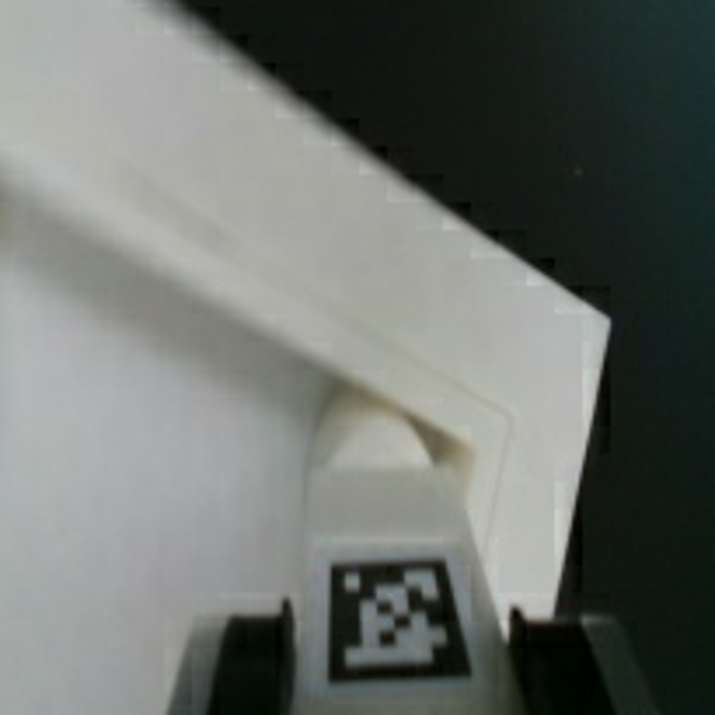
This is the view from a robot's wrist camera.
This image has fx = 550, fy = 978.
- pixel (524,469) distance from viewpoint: 13.2cm.
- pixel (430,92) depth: 15.0cm.
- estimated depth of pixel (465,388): 12.8cm.
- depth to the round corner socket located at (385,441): 12.6cm.
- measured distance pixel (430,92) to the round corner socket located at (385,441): 5.8cm.
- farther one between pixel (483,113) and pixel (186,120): Pixel (483,113).
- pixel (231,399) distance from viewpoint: 14.5cm.
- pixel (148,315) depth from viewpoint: 14.0cm.
